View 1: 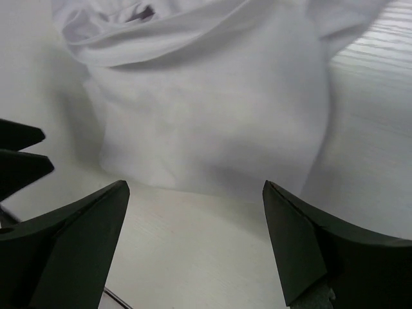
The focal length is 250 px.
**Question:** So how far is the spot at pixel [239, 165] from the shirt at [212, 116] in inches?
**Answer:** about 2 in

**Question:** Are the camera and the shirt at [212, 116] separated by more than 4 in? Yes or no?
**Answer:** yes

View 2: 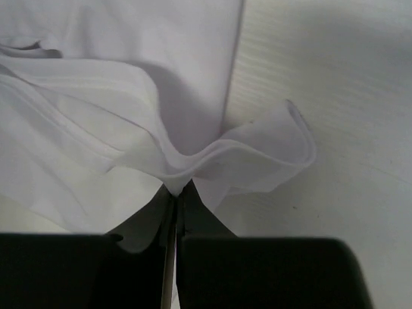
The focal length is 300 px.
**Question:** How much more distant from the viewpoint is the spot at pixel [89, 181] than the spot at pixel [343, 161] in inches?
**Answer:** about 3 in

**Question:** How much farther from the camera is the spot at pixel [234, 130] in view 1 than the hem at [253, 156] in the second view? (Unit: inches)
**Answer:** 2 in

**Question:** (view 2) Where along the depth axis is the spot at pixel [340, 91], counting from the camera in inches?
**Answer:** about 6 in

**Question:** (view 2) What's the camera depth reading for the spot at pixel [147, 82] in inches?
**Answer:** about 7 in

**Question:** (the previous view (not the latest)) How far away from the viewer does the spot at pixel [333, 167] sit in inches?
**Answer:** about 8 in

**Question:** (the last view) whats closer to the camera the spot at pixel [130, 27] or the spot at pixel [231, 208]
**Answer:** the spot at pixel [130, 27]

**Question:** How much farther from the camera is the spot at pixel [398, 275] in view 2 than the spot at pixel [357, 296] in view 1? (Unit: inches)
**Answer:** 5 in

